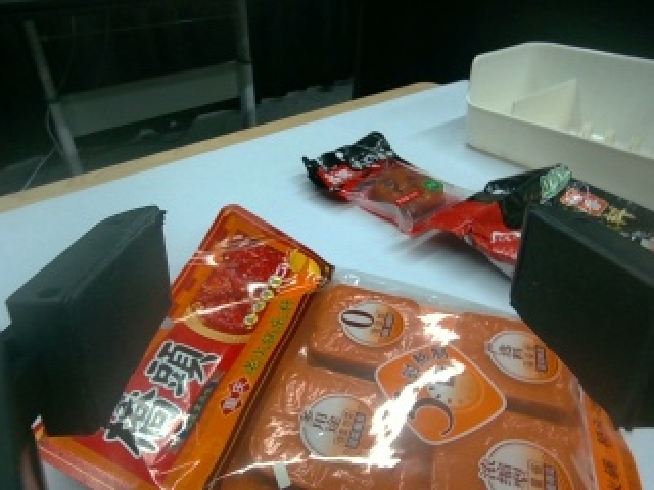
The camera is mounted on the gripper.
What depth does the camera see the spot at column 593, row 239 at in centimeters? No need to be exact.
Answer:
8 centimetres.
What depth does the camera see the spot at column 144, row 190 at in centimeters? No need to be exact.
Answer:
42 centimetres.
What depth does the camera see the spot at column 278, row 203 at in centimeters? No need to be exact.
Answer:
40 centimetres.
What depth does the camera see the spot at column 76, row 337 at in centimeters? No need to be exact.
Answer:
7 centimetres.
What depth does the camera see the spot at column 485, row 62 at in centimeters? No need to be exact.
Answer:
48 centimetres.
